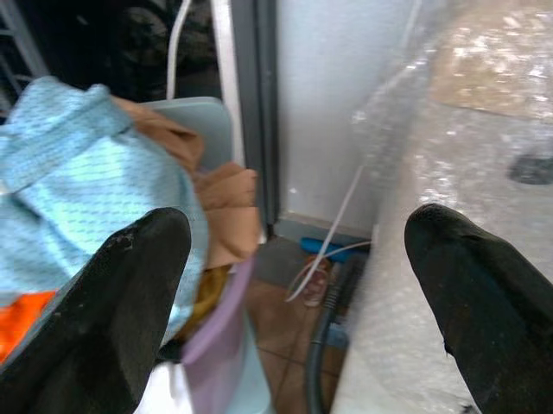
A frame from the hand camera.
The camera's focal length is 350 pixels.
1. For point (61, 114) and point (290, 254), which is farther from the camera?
Point (290, 254) is further away.
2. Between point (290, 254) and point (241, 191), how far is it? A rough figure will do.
The distance is about 66 centimetres.
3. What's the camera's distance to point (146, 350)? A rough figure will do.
7 centimetres.
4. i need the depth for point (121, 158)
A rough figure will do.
It's about 25 centimetres away.
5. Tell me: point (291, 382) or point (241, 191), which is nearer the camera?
That's point (241, 191).
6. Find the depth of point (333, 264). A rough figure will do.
About 101 centimetres.
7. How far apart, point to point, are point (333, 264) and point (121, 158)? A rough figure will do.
Roughly 82 centimetres.
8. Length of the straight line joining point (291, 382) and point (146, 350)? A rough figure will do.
It's about 84 centimetres.
